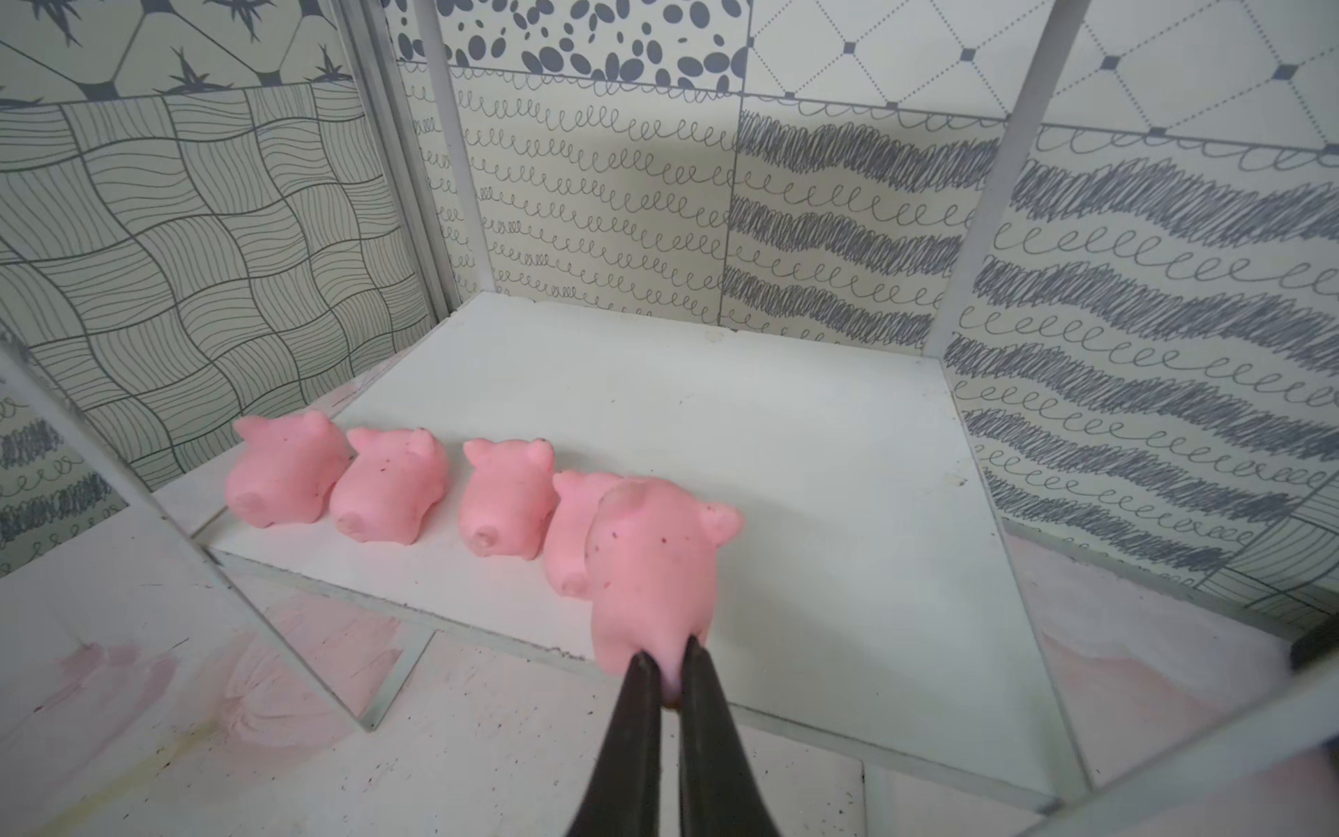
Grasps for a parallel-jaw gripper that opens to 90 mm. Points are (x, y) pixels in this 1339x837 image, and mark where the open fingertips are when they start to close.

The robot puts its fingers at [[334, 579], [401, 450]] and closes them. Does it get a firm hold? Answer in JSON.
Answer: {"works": true}

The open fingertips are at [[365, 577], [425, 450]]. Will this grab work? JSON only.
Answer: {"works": true}

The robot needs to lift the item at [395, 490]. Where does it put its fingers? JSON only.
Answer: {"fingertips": [[361, 605], [453, 435]]}

